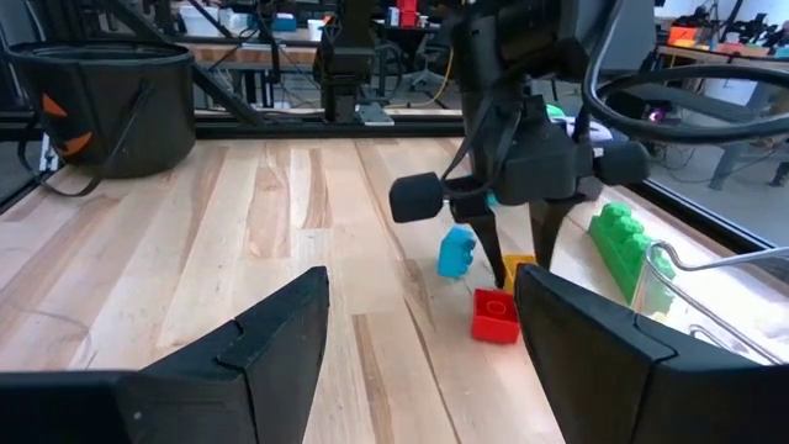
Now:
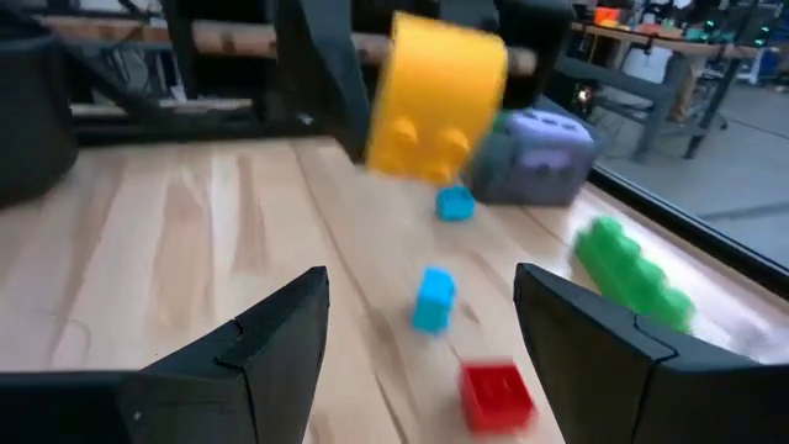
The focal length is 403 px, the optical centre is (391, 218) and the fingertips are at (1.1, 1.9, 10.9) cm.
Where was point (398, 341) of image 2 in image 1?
[426, 280]
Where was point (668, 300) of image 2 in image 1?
[659, 266]
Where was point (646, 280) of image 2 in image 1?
[641, 250]
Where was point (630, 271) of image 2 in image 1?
[628, 243]
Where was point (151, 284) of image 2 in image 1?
[245, 230]
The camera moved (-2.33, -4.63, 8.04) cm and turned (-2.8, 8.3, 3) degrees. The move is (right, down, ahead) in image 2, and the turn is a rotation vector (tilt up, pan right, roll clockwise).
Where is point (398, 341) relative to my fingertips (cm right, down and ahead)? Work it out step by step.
Same point in image 1: (426, 280)
Lens distortion: small
Corrected for the turn = (426, 280) rotated by (2.8, -8.3, -3) degrees = (370, 259)
Disparity in y = 259 - 341 = -82 px
Pixels from centre = 259 - 218 = 41 px
Depth = (focal length * move down - pixels from centre * move ahead) / disparity = (403 * (-4.63) - 41 * 8.04) / (-82) = (-1865.89 - 329.64) / (-82) = -2195.53 / (-82) = 26.8 cm
Right of the camera = (x - centre x) * depth / focal length = (398 - 391) * 26.8 / 403 = 0.5 cm
Down from the camera = (y - centre y) * depth / focal length = (341 - 218) * 26.8 / 403 = 8.2 cm
Offset = (right, down, depth) - fingertips = (0.5, 8.2, 26.8) - (1.1, 1.9, 10.9) = (-0.6, 6.3, 15.9) cm
Between the fingers? no
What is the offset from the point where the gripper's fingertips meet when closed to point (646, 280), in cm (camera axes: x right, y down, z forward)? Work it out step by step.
Same point in image 1: (641, 250)
Lens distortion: small
Corrected for the turn = (641, 250) rotated by (2.8, -8.3, -3) degrees = (567, 218)
Disparity in x = 567 - 646 = -79 px
Pixels from centre = 567 - 391 = 176 px
Depth = (focal length * move right - pixels from centre * move ahead) / disparity = (403 * (-2.33) - 176 * 8.04) / (-79) = (-938.99 - 1415.04) / (-79) = -2354.03 / (-79) = 29.8 cm
Right of the camera: about 19.1 cm
Down from the camera: about 4.7 cm
Offset = (right, down, depth) - fingertips = (19.1, 4.7, 29.8) - (1.1, 1.9, 10.9) = (18.0, 2.8, 18.9) cm
Between the fingers? no
